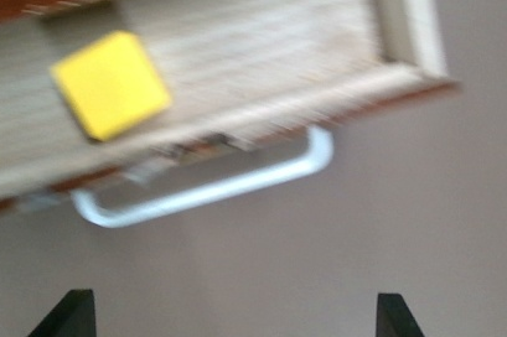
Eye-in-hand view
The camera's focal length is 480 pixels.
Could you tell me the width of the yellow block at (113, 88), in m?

0.053

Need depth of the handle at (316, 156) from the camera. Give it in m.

0.329

